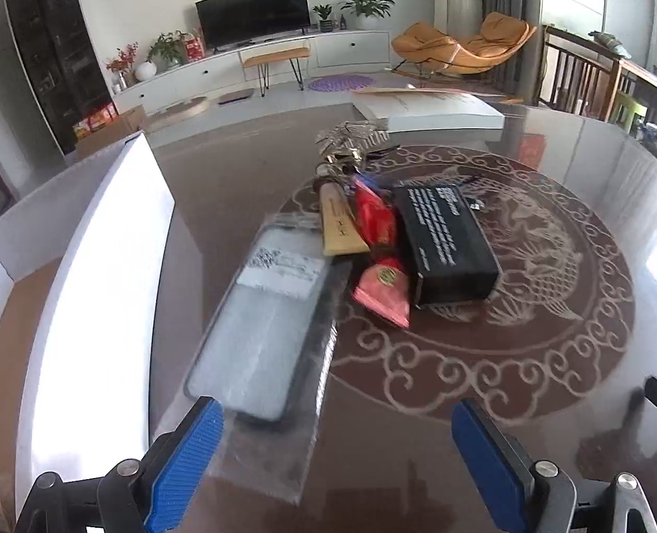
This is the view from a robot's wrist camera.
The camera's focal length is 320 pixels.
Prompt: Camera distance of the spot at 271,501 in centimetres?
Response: Around 15.4 cm

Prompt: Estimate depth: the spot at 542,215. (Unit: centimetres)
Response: Around 30.5 cm

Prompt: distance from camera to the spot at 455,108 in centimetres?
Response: Around 45.0 cm

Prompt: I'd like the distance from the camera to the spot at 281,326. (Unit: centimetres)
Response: Around 22.2 cm

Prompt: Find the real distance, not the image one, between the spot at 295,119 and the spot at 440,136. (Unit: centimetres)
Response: Around 24.1 cm

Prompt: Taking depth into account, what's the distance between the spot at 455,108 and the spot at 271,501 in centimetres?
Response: Around 55.0 cm

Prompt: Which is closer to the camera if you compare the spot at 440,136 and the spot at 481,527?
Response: The spot at 481,527

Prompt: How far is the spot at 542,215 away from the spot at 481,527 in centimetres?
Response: Around 31.5 cm

